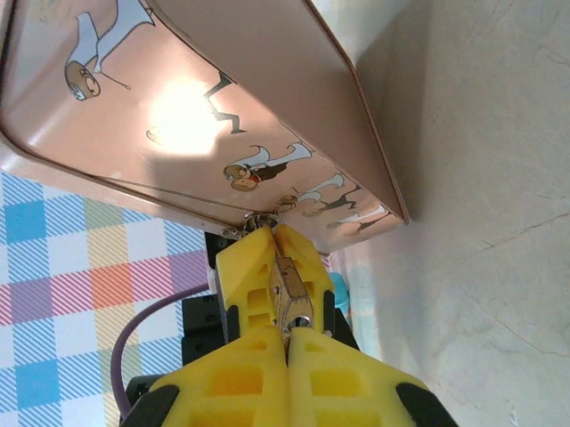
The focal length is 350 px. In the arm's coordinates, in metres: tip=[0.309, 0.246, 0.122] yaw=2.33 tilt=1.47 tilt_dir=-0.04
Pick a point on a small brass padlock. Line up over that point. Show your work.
Small brass padlock: at (292, 286)
Where the gripper would land: right of the image
Offset right in the image: about -0.021 m
Offset up in the image: about -0.039 m
Image right, in the arm's axes = (cos(yaw), sin(yaw)) = (cos(2.33), sin(2.33)) = (-0.688, 0.725)
Image up, in the arm's axes = (-sin(yaw), cos(yaw)) = (-0.725, -0.688)
Move = offset right * image right + offset up * image up = -0.021 * (-0.688, 0.725) + (-0.039) * (-0.725, -0.688) = (0.043, 0.012) m
Goal = tip + move = (0.309, 0.246) + (0.043, 0.012) = (0.352, 0.258) m
Length of the move = sqrt(0.043^2 + 0.012^2) = 0.045 m
Lined up to begin with (within 0.02 m)? 0.045 >= 0.02, so no
